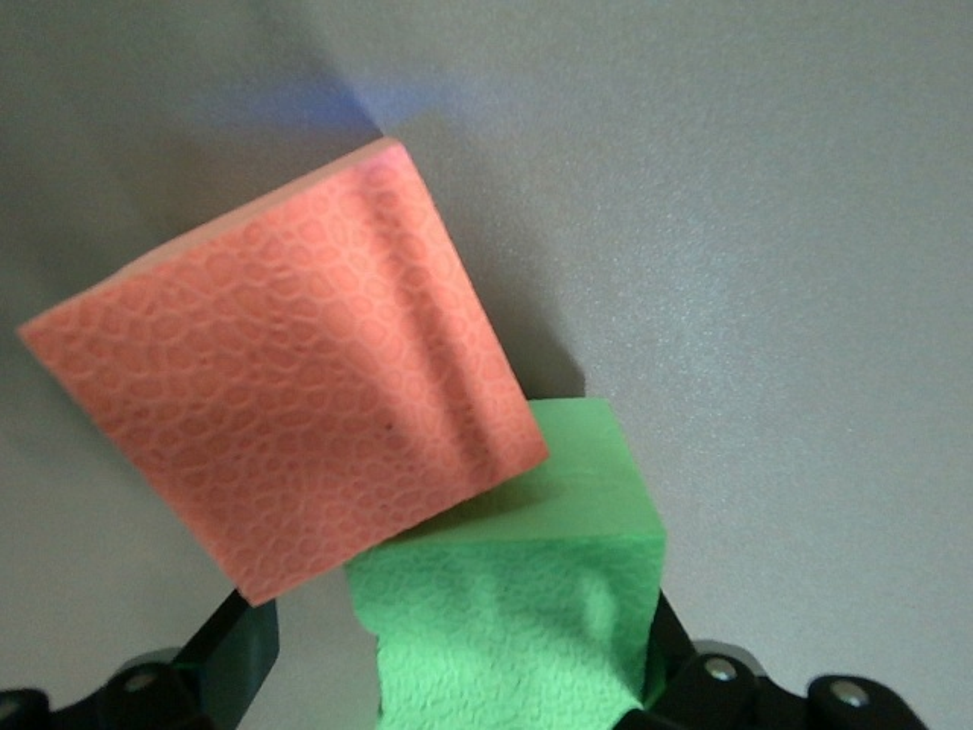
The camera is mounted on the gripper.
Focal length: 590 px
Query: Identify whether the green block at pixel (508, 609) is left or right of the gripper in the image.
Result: right
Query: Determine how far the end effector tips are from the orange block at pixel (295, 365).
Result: 9.6cm
